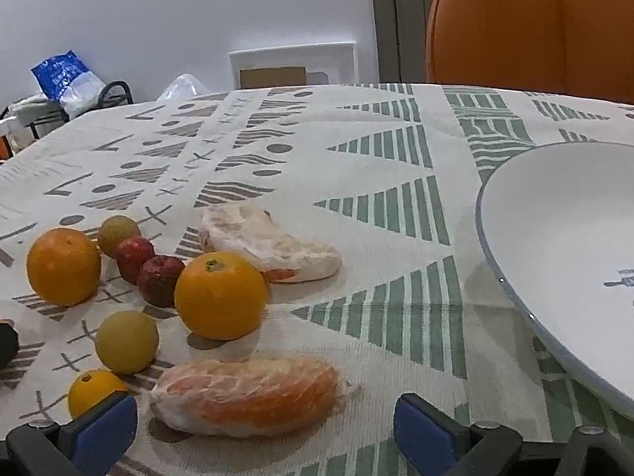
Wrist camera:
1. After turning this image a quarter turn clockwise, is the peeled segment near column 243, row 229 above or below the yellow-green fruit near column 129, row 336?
below
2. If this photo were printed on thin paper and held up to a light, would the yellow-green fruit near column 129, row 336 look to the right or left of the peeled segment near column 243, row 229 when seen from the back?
right
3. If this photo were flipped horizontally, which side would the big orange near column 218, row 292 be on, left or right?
right
